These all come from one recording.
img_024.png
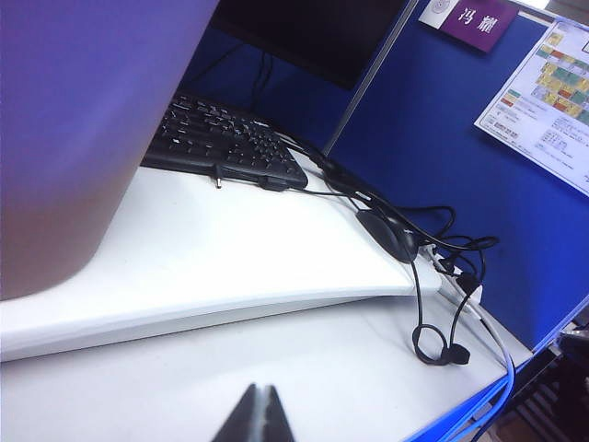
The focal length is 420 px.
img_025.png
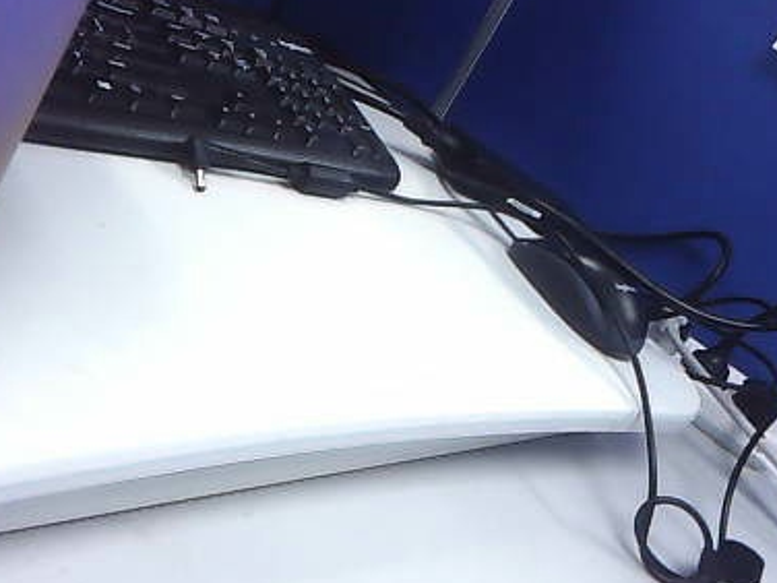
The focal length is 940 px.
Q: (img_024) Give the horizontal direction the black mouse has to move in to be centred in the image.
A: left
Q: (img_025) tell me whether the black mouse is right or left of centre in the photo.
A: right
